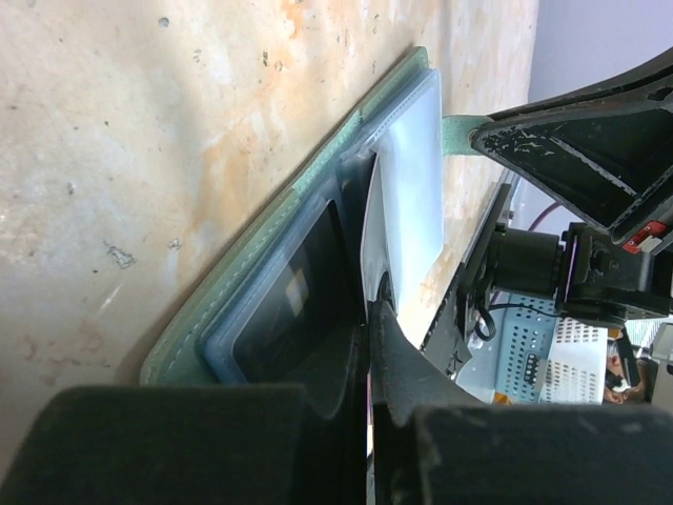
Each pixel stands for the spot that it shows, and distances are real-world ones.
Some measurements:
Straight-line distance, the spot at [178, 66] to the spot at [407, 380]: 7.0 cm.
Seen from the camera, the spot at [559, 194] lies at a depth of 21.6 cm.
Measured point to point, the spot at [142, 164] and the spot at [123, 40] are 1.9 cm apart.
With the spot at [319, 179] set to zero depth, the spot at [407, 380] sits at -4.2 cm.
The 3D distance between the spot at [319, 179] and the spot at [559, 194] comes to 14.8 cm.
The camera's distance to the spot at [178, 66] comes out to 8.3 cm.
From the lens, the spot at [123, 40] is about 7.3 cm away.
